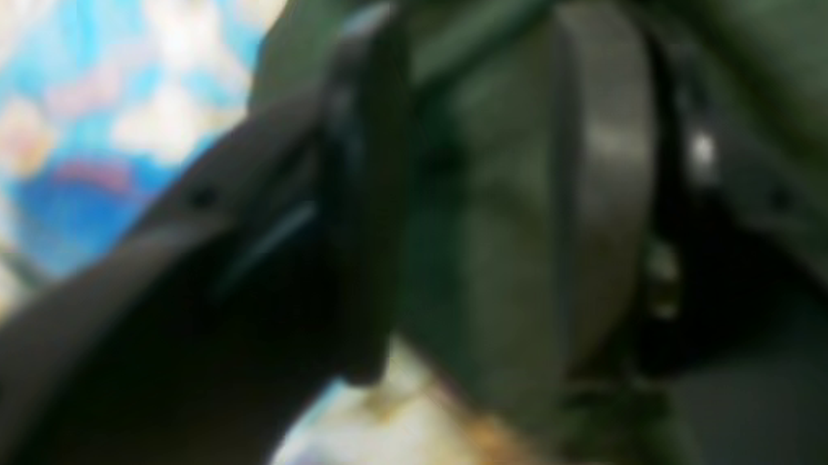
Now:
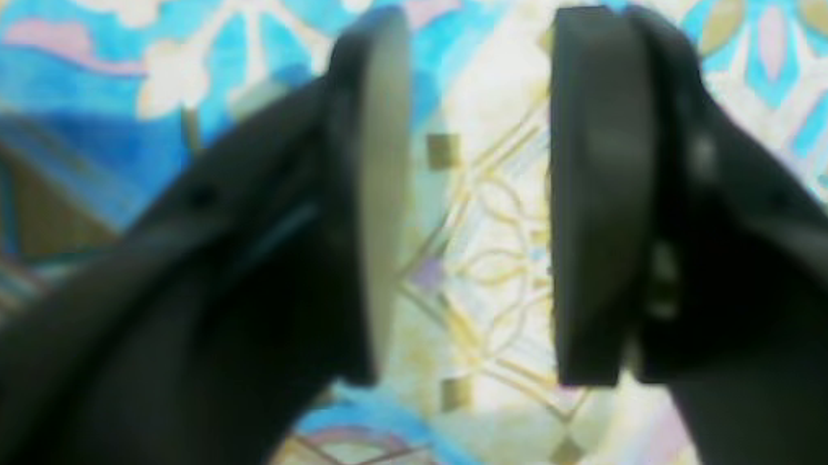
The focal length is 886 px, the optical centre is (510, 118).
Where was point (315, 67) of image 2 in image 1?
hidden
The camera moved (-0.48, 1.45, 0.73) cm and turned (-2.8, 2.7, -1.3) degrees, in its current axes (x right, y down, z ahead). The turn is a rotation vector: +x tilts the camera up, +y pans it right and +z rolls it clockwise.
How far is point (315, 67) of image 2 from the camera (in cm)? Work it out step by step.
In image 1: hidden, so can't triangulate
Depth ≈ 17.5 cm
